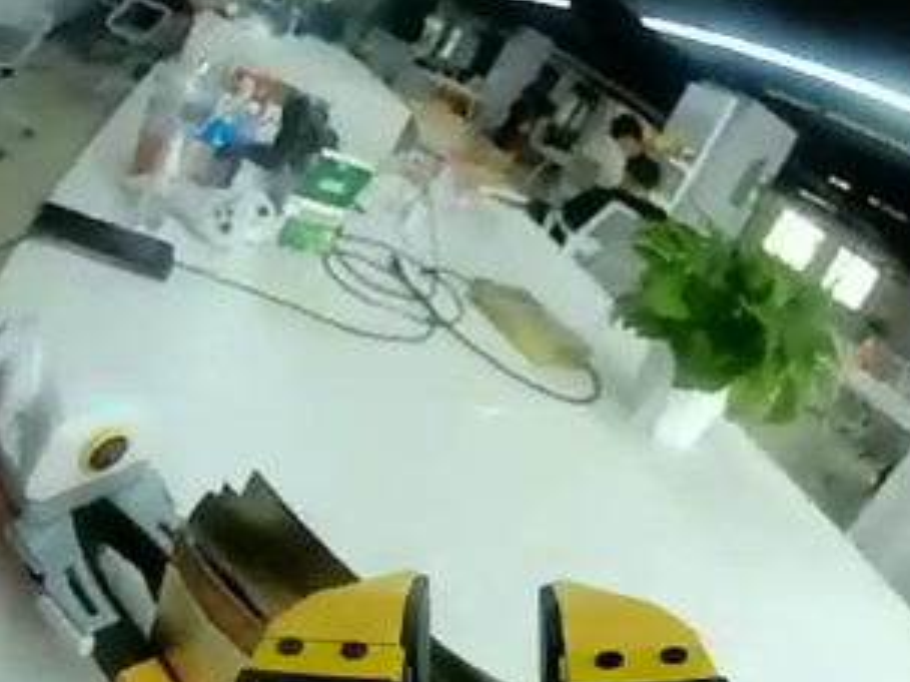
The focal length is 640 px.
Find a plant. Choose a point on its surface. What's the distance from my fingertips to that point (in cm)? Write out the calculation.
Where the fingertips would meet: at (558, 538), depth ≈ 12.8 cm
Plant: at (737, 319), depth ≈ 78.3 cm
Ahead = object depth - fingertip depth = 78.3 - 12.8 = 65.5 cm
Right of the fingertips ≈ 28.7 cm
Down from the fingertips ≈ -0.2 cm
Straight-line distance = sqrt(ahead^2 + right^2 + down^2) = sqrt(65.5^2 + 28.7^2 + (-0.2)^2) = 71.5 cm
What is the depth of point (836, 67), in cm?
383.0
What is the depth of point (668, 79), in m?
5.57
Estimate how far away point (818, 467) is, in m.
3.56
